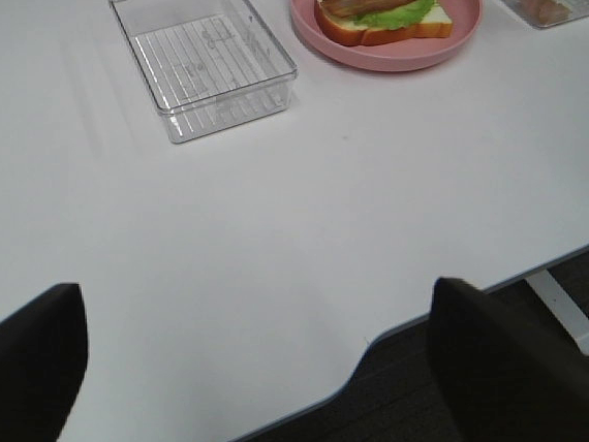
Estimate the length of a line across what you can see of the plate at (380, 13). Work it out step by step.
Real span ≈ 19.9 cm
Edges: (291, 13), (481, 13)
Span in pixels = 481 - 291 = 190 px
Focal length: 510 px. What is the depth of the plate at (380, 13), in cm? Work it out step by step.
Depth = focal length · real span / span in pixels = 510 · 19.9 / 190 = 53.4 cm
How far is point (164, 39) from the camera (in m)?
0.57
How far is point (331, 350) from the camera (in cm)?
35.6
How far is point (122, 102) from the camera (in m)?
0.51
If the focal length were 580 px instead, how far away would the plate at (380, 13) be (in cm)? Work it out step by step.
Depth = focal length · real span / span in pixels = 580 · 19.9 / 190 = 60.7 cm
